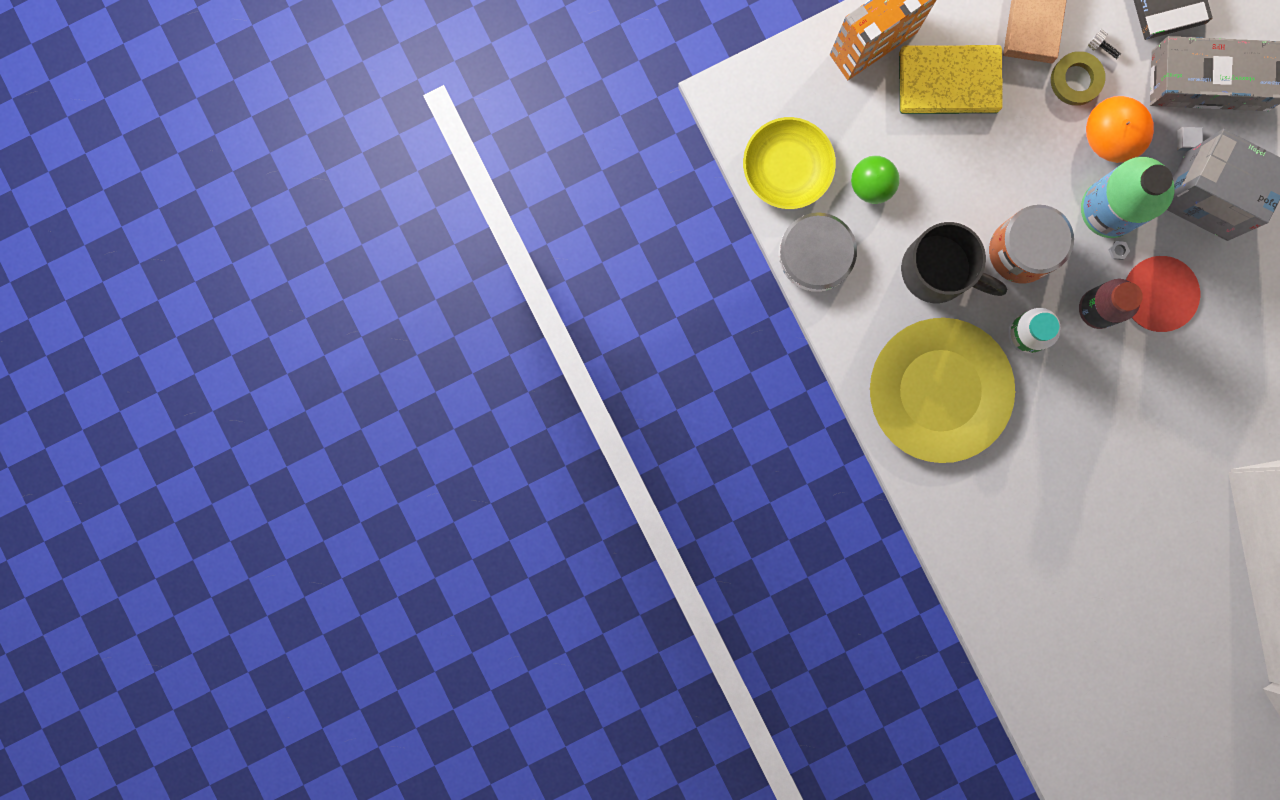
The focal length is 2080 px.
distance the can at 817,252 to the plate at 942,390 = 21 cm
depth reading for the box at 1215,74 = 225 cm
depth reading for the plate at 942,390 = 231 cm
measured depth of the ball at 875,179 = 227 cm
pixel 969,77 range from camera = 230 cm
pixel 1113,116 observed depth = 226 cm
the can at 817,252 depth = 228 cm
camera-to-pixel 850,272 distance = 229 cm
